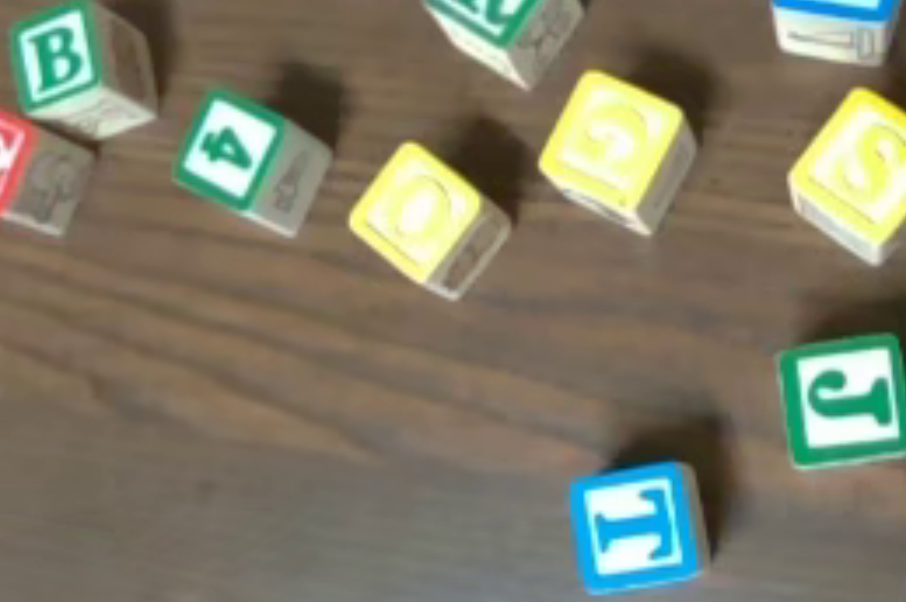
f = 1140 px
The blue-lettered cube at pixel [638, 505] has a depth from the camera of 0.294 metres.
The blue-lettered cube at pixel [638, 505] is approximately 0.034 metres in width.
